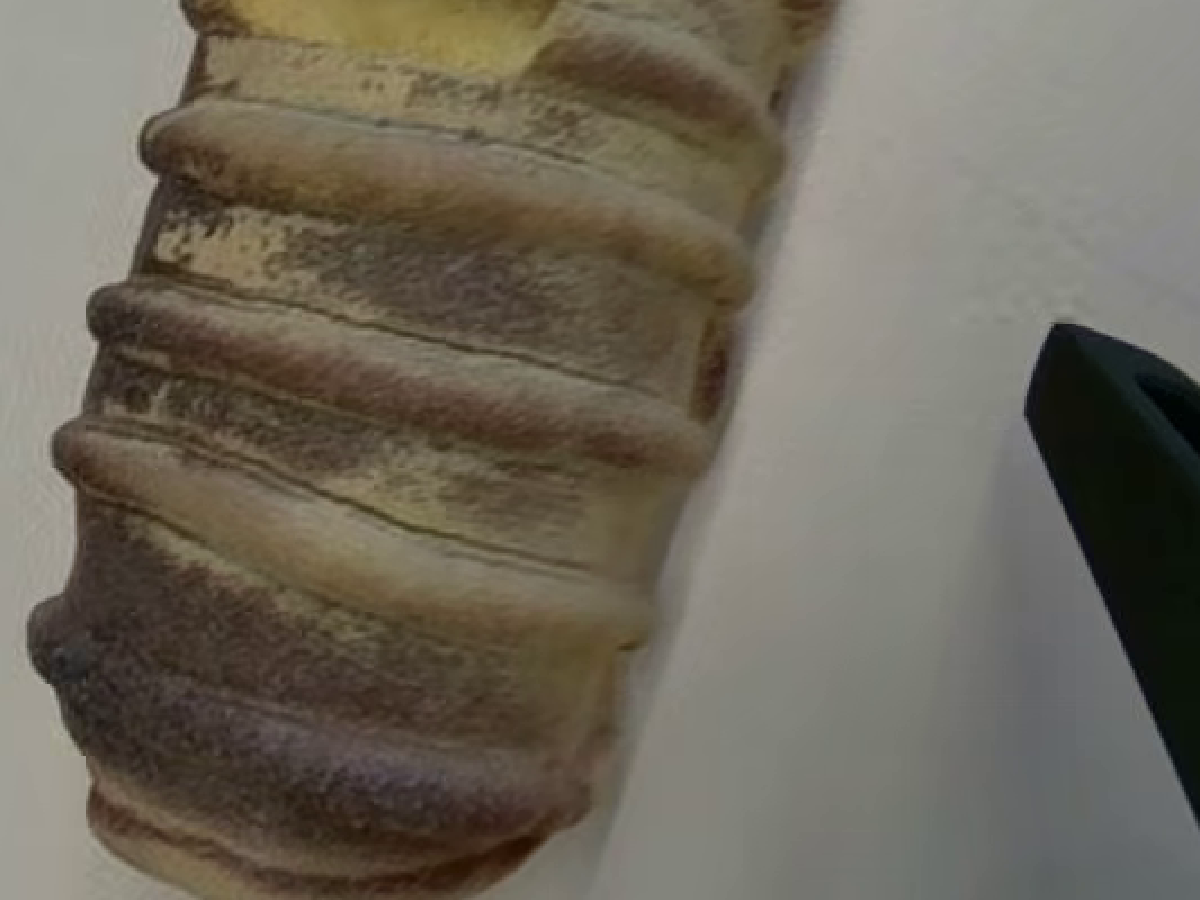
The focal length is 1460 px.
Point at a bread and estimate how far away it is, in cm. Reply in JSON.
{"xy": [379, 455], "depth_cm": 13.9}
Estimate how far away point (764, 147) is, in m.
0.148
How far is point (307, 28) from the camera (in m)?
0.149
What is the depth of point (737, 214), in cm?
15.3
